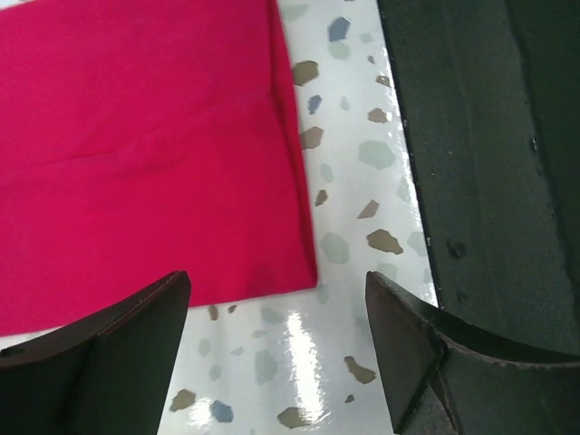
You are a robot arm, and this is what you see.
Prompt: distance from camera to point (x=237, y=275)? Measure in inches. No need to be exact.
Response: 8 inches.

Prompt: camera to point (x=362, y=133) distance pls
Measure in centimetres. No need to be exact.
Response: 20 centimetres.

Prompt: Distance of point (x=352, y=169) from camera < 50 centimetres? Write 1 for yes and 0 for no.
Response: 1

